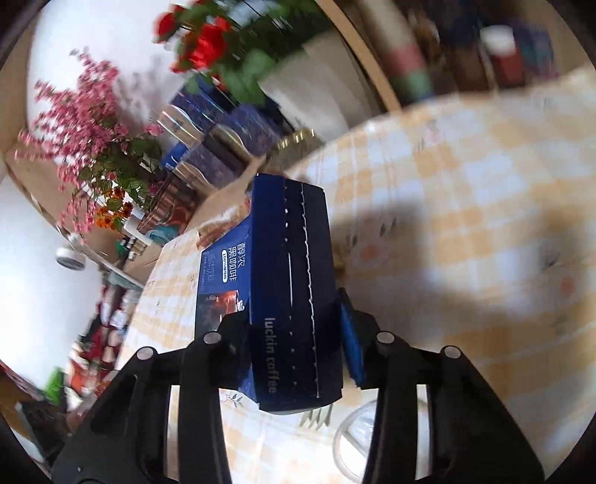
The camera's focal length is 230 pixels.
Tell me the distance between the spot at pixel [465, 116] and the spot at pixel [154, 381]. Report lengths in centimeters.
35.8 cm.
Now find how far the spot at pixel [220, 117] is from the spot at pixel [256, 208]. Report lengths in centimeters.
55.8 cm.
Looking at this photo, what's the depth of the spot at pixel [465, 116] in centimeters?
20.0 cm.
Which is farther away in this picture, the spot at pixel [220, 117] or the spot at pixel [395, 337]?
The spot at pixel [220, 117].
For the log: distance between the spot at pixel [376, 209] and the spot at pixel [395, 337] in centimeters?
16.2 cm.
